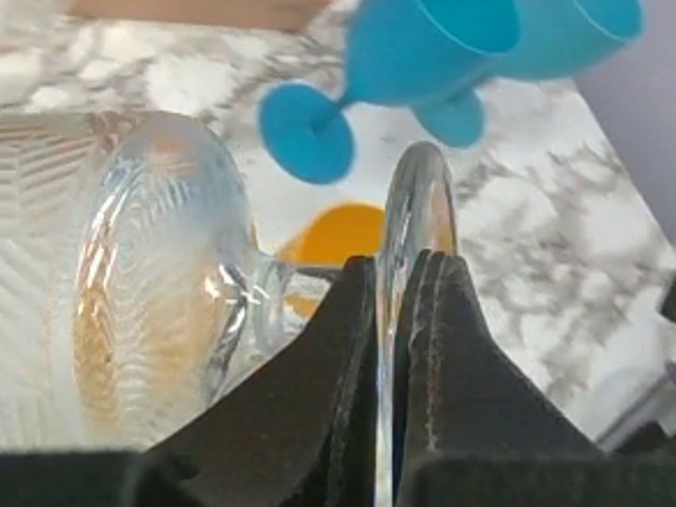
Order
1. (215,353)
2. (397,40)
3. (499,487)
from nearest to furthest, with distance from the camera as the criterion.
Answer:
(499,487)
(215,353)
(397,40)

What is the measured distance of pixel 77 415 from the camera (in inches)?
6.08

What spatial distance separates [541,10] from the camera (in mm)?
630

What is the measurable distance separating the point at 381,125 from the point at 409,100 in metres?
0.124

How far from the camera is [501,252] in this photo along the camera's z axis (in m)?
0.730

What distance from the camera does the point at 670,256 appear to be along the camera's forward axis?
2.790 feet

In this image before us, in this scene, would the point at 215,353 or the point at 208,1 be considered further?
the point at 208,1

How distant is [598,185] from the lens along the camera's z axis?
0.831m

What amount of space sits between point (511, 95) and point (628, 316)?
20.3 cm

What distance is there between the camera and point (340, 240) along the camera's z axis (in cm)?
44.8

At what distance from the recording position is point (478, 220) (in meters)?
0.728

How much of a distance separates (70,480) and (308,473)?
0.127ft

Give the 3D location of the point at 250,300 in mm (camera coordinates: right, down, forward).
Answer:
(-13, 7, 166)

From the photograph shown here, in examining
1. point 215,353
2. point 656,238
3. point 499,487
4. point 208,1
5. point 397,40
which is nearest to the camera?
point 499,487

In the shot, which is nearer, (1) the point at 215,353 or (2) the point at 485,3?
(1) the point at 215,353

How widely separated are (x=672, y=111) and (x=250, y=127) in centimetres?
41.9

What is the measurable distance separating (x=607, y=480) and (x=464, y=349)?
7.0cm

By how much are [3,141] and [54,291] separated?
30 mm

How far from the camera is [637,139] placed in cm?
89.5

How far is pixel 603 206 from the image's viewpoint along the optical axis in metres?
0.822

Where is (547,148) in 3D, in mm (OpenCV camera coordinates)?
(175, -87, 811)

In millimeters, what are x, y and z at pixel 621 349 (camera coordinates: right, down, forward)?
(221, 73, 763)

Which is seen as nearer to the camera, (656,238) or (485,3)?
(485,3)
